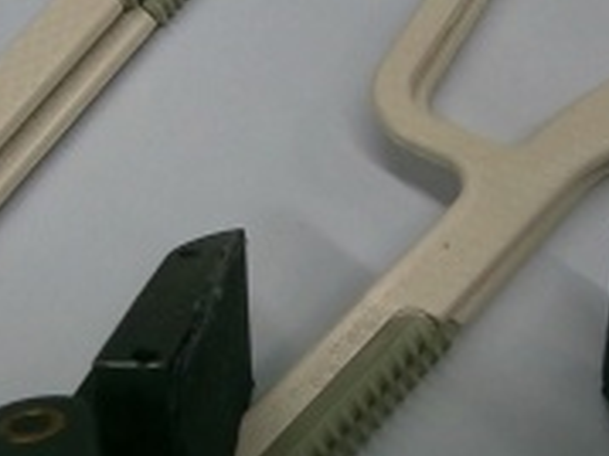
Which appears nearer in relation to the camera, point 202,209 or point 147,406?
point 147,406

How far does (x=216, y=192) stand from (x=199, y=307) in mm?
47

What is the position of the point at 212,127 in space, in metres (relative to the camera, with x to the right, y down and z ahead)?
(-0.015, -0.017, 0.126)

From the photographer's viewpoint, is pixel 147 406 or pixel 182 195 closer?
pixel 147 406

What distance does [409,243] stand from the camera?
114mm

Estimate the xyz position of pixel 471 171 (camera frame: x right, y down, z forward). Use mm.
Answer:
(26, -9, 111)

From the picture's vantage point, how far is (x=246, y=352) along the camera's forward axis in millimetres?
96

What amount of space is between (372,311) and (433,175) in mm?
27

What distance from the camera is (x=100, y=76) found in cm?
13.0

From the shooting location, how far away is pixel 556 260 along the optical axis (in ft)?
0.361

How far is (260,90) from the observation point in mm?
128

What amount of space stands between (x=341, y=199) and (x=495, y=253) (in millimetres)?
26

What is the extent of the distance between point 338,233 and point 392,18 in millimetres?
43

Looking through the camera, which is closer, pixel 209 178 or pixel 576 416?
pixel 576 416

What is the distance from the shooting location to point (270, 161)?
0.122 meters

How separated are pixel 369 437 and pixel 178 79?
0.069 metres

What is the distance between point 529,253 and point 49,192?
0.253ft

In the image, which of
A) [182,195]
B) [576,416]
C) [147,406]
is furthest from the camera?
[182,195]

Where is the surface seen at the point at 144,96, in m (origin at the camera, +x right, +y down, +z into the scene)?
(-0.027, -0.022, 0.130)

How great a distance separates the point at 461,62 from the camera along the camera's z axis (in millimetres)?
126

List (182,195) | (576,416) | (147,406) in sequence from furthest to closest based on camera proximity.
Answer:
(182,195) → (576,416) → (147,406)

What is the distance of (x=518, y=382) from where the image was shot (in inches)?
4.07

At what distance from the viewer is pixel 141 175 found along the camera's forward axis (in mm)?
124
